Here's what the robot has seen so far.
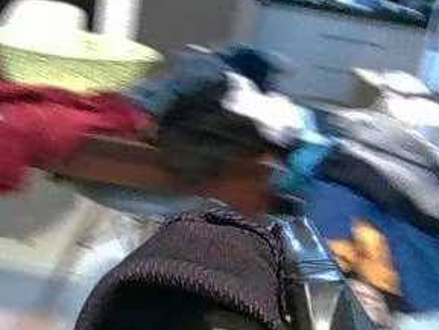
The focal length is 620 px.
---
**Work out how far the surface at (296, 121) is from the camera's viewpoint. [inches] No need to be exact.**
34

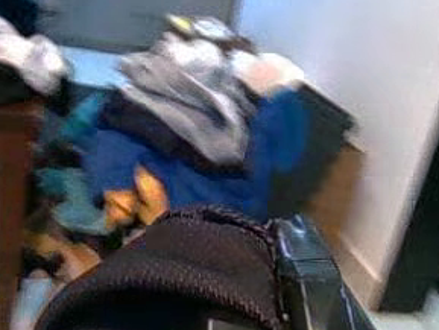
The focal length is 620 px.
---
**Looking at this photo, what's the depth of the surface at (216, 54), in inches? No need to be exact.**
37

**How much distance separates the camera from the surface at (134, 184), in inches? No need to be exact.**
34

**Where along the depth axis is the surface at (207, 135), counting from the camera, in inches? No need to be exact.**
32

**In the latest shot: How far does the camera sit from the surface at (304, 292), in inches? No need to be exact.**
3

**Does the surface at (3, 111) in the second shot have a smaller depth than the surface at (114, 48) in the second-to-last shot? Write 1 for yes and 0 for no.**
1

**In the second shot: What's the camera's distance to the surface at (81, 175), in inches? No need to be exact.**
36

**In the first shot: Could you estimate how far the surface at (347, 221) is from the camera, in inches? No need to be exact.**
33

